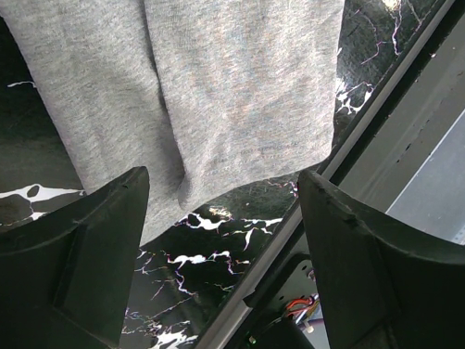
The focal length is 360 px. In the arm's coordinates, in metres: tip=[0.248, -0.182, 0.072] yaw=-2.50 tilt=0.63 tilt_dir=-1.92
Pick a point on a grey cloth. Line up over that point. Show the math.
Grey cloth: at (176, 30)
Spot straight below the gripper: (173, 127)
Offset right in the image ~ 0.007 m
Offset up in the image ~ 0.048 m
Image right, in the arm's axes = (cos(yaw), sin(yaw)) = (cos(-2.50), sin(-2.50)) = (-0.801, -0.598)
Image up, in the arm's axes = (-sin(yaw), cos(yaw)) = (0.598, -0.801)
Move = offset right * image right + offset up * image up = 0.007 * (-0.801, -0.598) + 0.048 * (0.598, -0.801) = (0.023, -0.043) m
Goal = tip + move = (0.248, -0.182) + (0.023, -0.043) = (0.271, -0.225) m
Distance to move = sqrt(0.023**2 + (-0.043)**2) = 0.049 m
Lined up before the move (within 0.02 m)? 0.049 >= 0.02, so no
